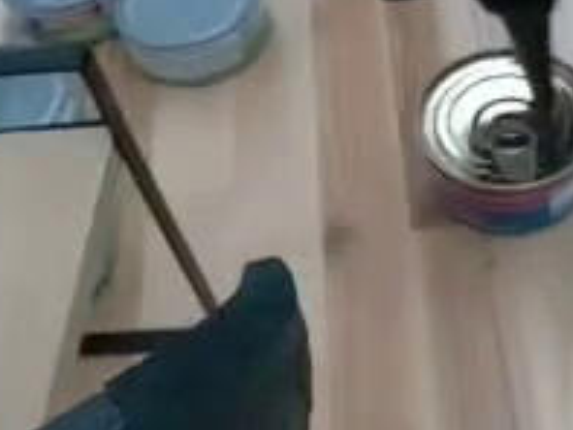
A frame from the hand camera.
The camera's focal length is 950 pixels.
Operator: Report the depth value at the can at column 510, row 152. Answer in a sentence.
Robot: The z-distance from the camera to the can at column 510, row 152 is 42.3 centimeters.
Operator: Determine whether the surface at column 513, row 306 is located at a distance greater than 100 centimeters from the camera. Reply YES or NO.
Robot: NO.
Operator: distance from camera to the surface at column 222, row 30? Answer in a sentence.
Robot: Along the camera's viewing axis, the surface at column 222, row 30 is 51.7 centimeters out.
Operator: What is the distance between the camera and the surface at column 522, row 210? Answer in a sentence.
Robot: The camera is separated from the surface at column 522, row 210 by 42.6 centimeters.
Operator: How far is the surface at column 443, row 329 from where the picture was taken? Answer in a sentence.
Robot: The surface at column 443, row 329 has a depth from the camera of 41.9 centimeters.
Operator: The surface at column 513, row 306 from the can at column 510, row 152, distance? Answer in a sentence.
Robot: The surface at column 513, row 306 and the can at column 510, row 152 sit about 7.0 centimeters from each other.
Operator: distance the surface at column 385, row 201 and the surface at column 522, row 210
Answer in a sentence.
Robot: The distance separating the surface at column 385, row 201 and the surface at column 522, row 210 is roughly 7.2 centimeters.
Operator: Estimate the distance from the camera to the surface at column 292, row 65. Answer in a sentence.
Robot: The camera sees the surface at column 292, row 65 at a depth of 53.5 centimeters.
